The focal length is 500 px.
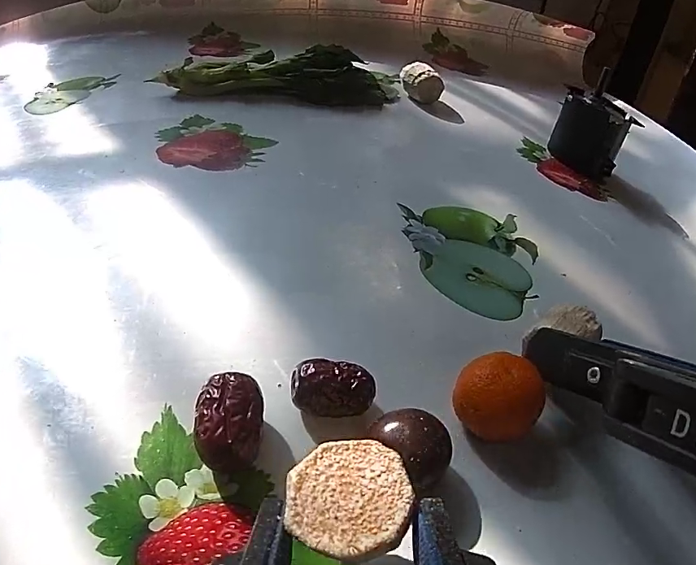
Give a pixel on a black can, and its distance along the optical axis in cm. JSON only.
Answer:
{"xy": [587, 132], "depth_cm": 35.3}

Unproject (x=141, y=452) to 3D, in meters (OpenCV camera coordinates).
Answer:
(-0.066, 0.051, 0.142)

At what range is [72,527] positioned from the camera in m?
0.119

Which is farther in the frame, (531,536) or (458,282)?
(458,282)

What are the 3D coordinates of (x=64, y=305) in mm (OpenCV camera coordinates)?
(-117, 5, 184)

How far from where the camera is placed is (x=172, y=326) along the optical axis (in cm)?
18.4

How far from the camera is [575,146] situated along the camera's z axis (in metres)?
0.365

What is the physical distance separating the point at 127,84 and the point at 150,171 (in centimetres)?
18.0

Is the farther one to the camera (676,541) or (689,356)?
(689,356)

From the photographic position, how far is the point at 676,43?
1.006m

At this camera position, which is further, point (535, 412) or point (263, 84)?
point (263, 84)

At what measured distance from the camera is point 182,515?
5.07 inches

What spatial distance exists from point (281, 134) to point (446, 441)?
24.2 centimetres

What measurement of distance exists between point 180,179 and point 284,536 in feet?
0.712

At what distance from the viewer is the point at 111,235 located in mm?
222

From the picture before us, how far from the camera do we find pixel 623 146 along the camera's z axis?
44.9 cm

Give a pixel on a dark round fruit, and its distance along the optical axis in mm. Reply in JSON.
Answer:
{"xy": [415, 441], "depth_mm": 140}

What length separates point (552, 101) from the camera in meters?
0.523

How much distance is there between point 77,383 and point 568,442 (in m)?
0.183

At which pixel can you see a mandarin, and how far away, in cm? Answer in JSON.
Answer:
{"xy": [498, 397], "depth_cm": 15.3}
